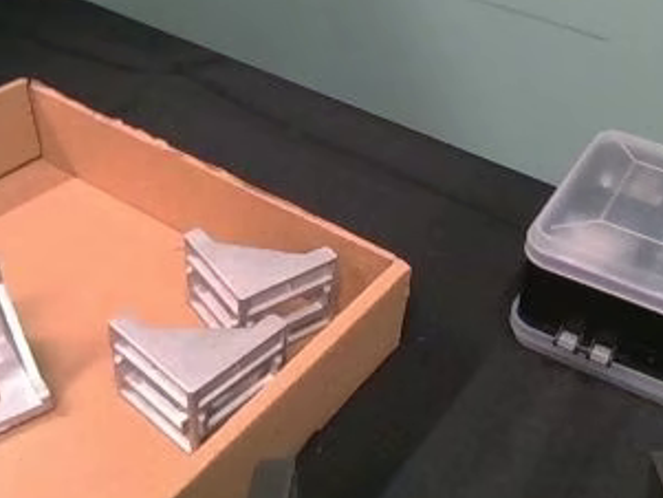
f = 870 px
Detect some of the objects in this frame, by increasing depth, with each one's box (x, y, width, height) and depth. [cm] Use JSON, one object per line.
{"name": "silver metal bracket", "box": [110, 315, 179, 137], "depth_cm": 25.3}
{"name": "silver metal bracket", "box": [185, 229, 152, 113], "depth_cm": 29.1}

